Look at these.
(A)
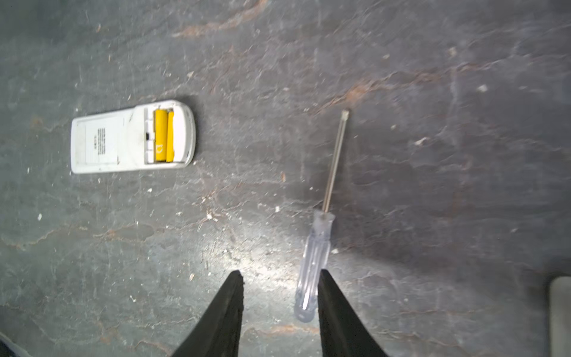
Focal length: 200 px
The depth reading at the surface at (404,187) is 140 mm.
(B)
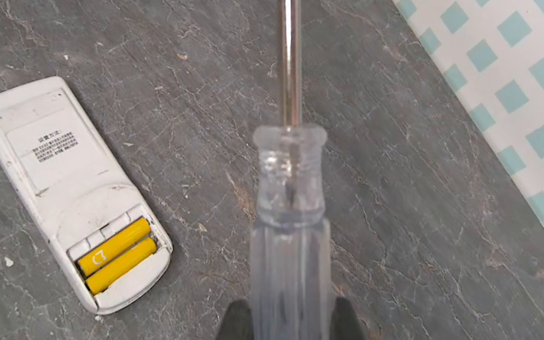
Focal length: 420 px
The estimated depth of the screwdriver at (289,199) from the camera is 87 mm.
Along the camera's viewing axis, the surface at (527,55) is 479 mm out.
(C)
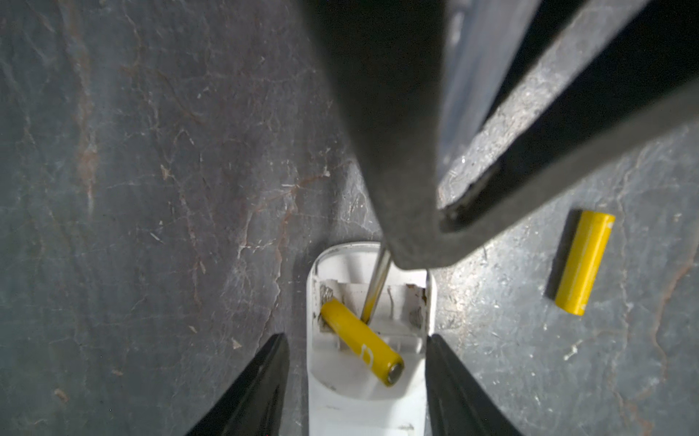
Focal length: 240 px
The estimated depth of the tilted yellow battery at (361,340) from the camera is 93 mm.
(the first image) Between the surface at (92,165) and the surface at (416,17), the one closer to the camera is the surface at (416,17).
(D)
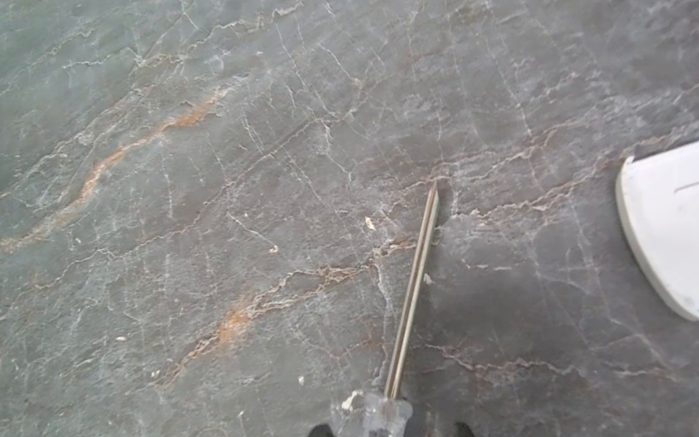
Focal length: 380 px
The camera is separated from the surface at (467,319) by 124 mm.
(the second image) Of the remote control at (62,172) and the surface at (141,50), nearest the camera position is the remote control at (62,172).
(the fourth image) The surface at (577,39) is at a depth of 139 mm.
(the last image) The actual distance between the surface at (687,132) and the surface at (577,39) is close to 51 mm.
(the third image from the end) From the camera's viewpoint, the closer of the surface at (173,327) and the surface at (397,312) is the surface at (173,327).
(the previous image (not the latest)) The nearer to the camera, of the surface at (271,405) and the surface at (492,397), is the surface at (271,405).
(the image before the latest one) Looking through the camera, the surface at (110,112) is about 116 mm away.
